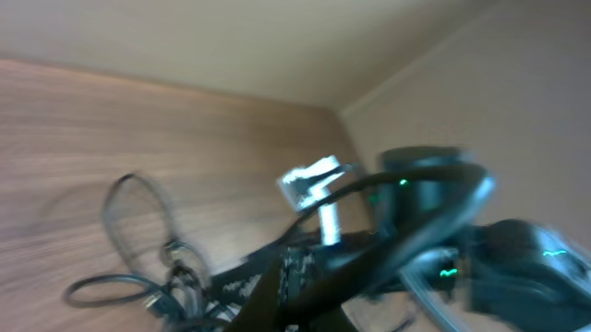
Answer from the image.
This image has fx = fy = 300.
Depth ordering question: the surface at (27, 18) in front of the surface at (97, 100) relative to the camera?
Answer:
Yep.
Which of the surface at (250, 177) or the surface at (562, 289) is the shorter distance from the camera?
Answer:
The surface at (562, 289).
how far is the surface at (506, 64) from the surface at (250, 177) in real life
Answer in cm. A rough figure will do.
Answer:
Around 68 cm.
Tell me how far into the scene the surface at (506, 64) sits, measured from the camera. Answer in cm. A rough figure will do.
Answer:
Around 73 cm.
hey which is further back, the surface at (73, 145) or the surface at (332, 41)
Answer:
The surface at (332, 41).
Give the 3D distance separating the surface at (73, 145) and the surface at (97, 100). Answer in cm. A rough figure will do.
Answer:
Around 8 cm.
